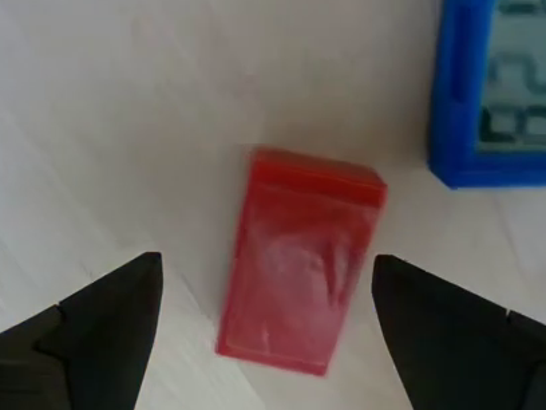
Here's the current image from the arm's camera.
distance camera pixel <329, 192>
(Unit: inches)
Roughly 4.4 inches from the viewpoint.
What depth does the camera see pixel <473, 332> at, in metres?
It's roughly 0.073 metres from the lens.
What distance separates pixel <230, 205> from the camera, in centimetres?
Its depth is about 13.0 centimetres.
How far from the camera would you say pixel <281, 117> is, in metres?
About 0.121 metres from the camera.
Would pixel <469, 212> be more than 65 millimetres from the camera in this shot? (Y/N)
Y.
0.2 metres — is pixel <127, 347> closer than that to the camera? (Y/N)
Y.
